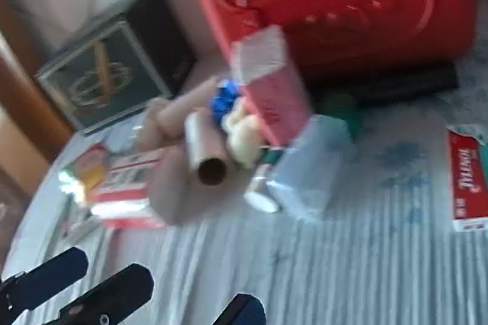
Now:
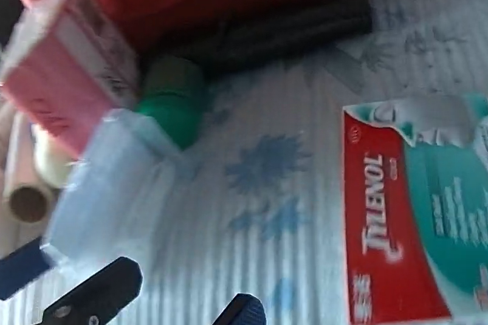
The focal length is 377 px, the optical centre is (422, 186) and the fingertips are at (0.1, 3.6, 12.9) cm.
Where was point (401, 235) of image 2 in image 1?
[478, 181]
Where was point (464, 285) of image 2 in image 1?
out of view
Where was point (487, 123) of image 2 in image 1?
out of view
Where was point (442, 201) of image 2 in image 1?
out of view
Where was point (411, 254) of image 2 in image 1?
[483, 189]
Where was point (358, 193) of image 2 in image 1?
[457, 164]
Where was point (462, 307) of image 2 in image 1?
out of view
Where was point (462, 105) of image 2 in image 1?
out of view
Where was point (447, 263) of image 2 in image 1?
out of view
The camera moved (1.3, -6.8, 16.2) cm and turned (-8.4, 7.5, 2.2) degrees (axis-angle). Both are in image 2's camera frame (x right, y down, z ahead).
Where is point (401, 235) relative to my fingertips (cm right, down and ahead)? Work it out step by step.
Same point in image 1: (478, 181)
Lens distortion: small
Corrected for the turn = (478, 181) rotated by (8.4, -7.5, -2.2) degrees = (427, 124)
Parallax in y = 124 - 235 = -111 px
Pixels from centre = 124 - 186 = -62 px
Depth = (focal length * move down - pixels from centre * move ahead) / parallax = (377 * (-6.8) - (-62) * 16.2) / (-111) = (-2563.6 - (-1004.4)) / (-111) = -1559.2 / (-111) = 14.0 cm
Right of the camera = (x - centre x) * depth / focal length = (401 - 422) * 14.0 / 377 = -0.8 cm
Down from the camera = (y - centre y) * depth / focal length = (235 - 186) * 14.0 / 377 = 1.8 cm
From the fingertips = (right, down, depth) - fingertips = (-0.8, 1.8, 14.0) - (0.1, 3.6, 12.9) = (-0.9, -1.8, 1.1) cm
Between the fingers? no
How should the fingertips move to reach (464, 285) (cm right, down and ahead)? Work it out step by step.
Same point in image 1: out of view, so can't triangulate
Depth by eye ~ 13.4 cm
Right of the camera = (x - centre x) * depth / focal length = (464 - 422) * 13.4 / 377 = 1.5 cm
Down from the camera = (y - centre y) * depth / focal length = (285 - 186) * 13.4 / 377 = 3.5 cm
From the fingertips = (right, down, depth) - fingertips = (1.5, 3.5, 13.4) - (0.1, 3.6, 12.9) = (1.4, -0.1, 0.5) cm
Between the fingers? yes
